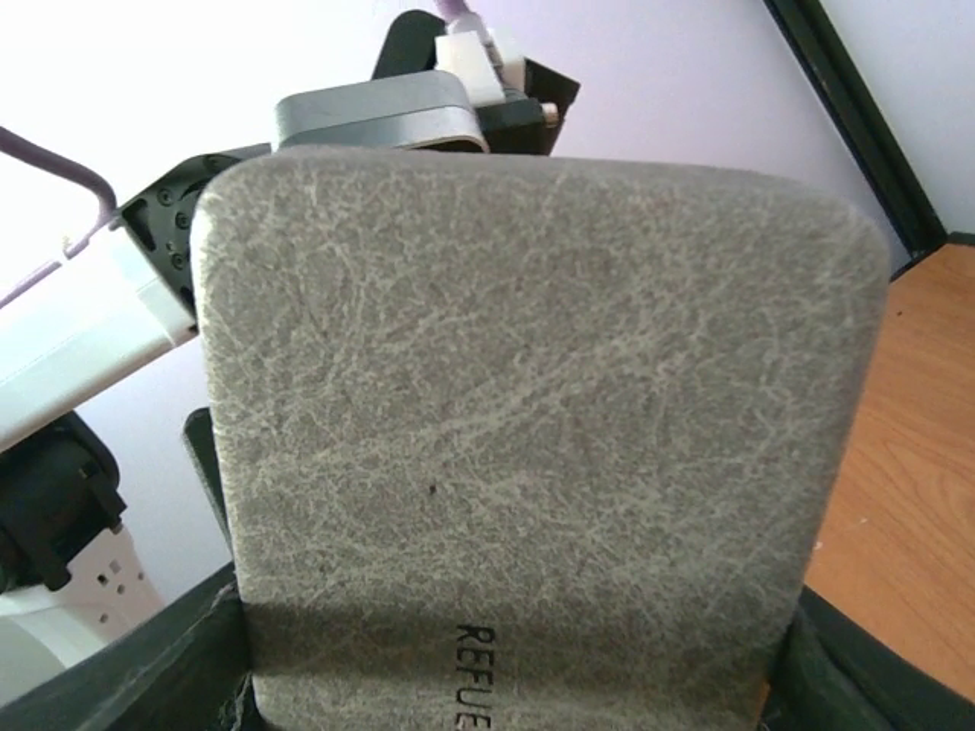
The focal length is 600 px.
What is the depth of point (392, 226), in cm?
5.4
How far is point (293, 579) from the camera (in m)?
0.069
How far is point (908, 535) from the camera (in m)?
0.370
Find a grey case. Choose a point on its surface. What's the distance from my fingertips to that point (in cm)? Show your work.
Where the fingertips would meet: at (496, 565), depth ≈ 9.6 cm
Grey case: at (537, 399), depth ≈ 5.9 cm
Ahead = object depth − fingertip depth = 5.9 − 9.6 = -3.7 cm
Right of the fingertips ≈ 0.3 cm
Down from the fingertips ≈ -2.9 cm
Straight-line distance = √(ahead² + right² + down²) = √((-3.7)² + 0.3² + (-2.9)²) = 4.7 cm
